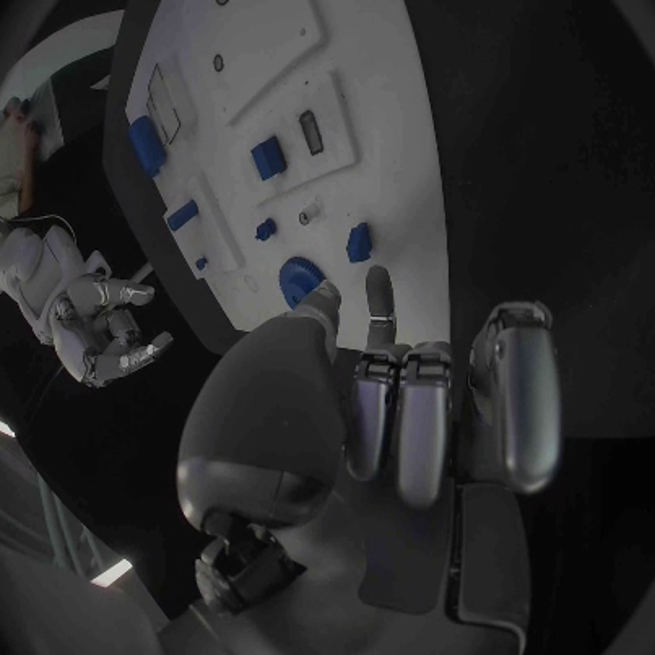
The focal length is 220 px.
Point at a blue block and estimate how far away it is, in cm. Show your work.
Pixel: (268, 158)
Edges: (263, 144), (275, 174)
Apparent size = √((275 - 263)² + (174 - 144)²) = 32 px
True size ≈ 2.1 cm
Depth = focal length · true size / apparent size = 220 · 2.1 / 32 = 14.4 cm
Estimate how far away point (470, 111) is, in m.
0.09
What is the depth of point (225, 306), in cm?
36.7
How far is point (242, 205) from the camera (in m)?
0.21
